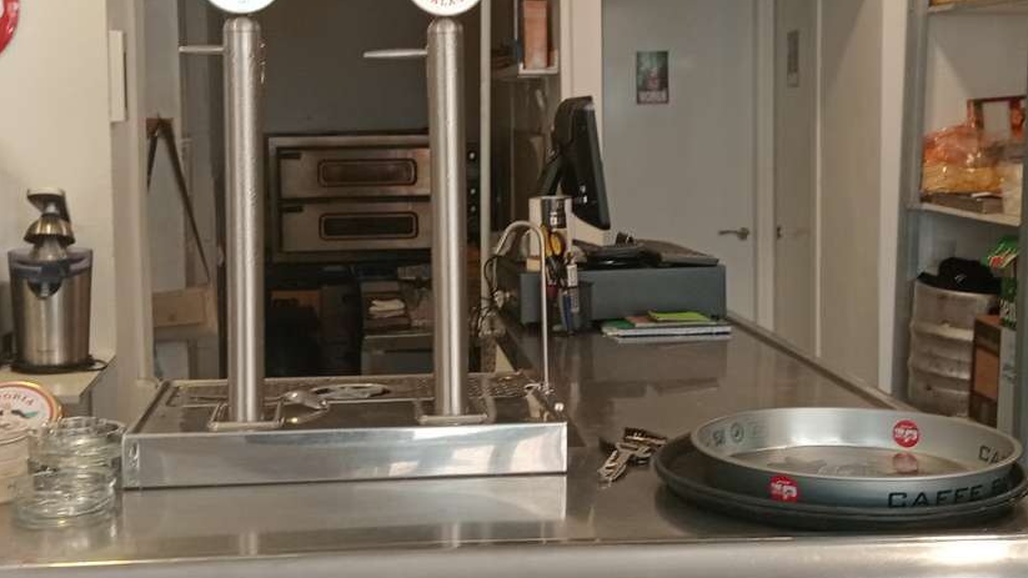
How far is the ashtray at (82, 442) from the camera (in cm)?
148.4
